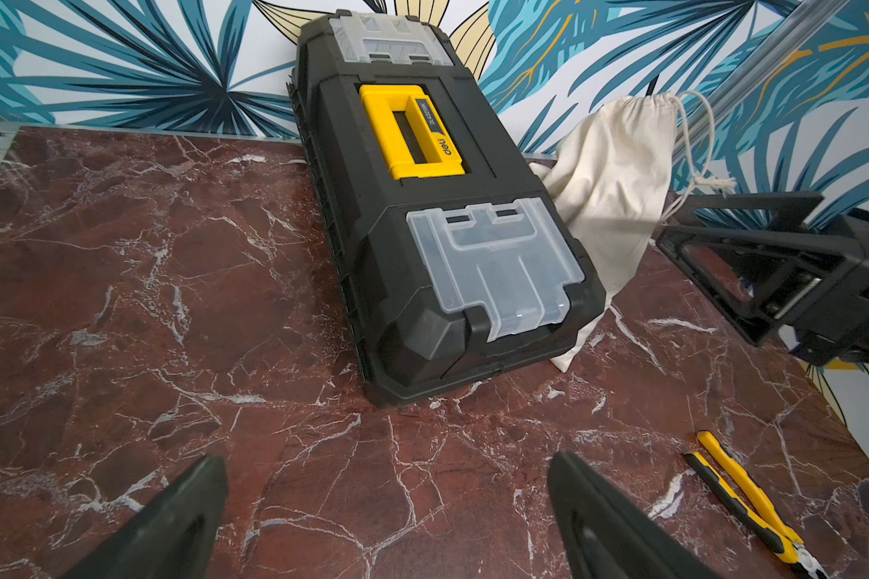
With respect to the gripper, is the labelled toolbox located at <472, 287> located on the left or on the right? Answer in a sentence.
Relative to the end effector, the labelled toolbox located at <472, 287> falls on the right.

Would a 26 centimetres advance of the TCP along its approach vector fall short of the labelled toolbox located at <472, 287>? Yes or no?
no

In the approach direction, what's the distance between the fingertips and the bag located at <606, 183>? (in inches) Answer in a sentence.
Along the tool axis, the bag located at <606, 183> sits beyond the tool tip by 9.3 inches.

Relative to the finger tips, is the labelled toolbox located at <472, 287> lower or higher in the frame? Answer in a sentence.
In the frame, the labelled toolbox located at <472, 287> appears higher than the finger tips.

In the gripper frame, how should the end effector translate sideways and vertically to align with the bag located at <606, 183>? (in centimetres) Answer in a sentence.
To line the gripper up with the bag located at <606, 183> in its own frame, it should move 19.4 centimetres right and 2.2 centimetres up.

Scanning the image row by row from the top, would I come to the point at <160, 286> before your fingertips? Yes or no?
Yes.

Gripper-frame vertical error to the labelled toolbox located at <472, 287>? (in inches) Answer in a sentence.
The TCP, moving up or down in the gripper's frame to center on the labelled toolbox located at <472, 287>, needs to go 1.1 inches down.

